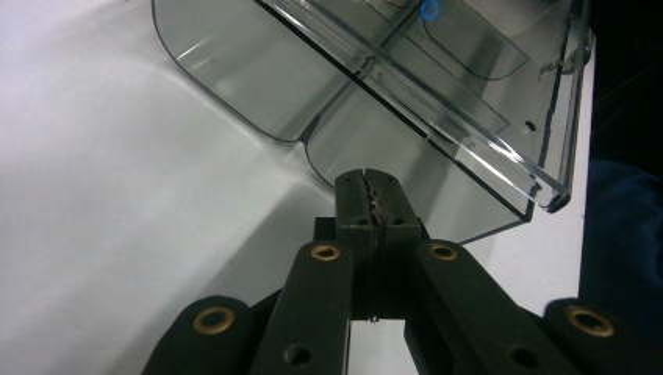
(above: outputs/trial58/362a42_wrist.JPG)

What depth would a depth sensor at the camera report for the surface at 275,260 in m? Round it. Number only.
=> 0.10
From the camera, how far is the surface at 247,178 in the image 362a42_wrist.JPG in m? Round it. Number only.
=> 0.11
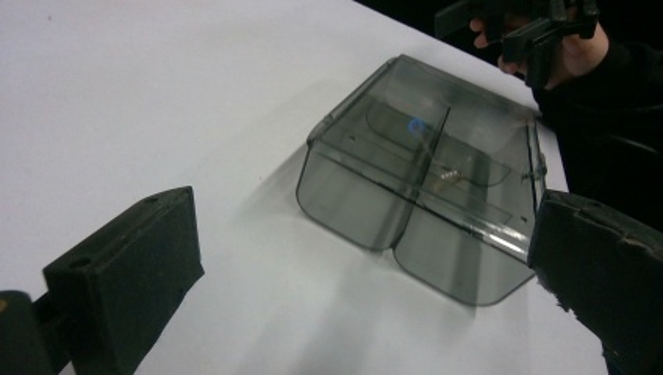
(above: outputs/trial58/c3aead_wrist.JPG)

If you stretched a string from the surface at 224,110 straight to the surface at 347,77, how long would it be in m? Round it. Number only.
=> 0.15
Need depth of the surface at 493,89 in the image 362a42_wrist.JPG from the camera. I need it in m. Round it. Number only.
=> 0.18
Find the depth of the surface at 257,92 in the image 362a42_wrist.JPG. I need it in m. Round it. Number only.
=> 0.12
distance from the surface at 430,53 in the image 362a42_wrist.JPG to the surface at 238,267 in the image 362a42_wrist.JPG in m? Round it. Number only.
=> 0.15
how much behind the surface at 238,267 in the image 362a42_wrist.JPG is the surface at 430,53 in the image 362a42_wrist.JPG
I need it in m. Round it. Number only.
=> 0.08
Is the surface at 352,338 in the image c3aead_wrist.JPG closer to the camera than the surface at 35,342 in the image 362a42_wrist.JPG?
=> no
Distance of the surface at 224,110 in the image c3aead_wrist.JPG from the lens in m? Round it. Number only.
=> 0.24
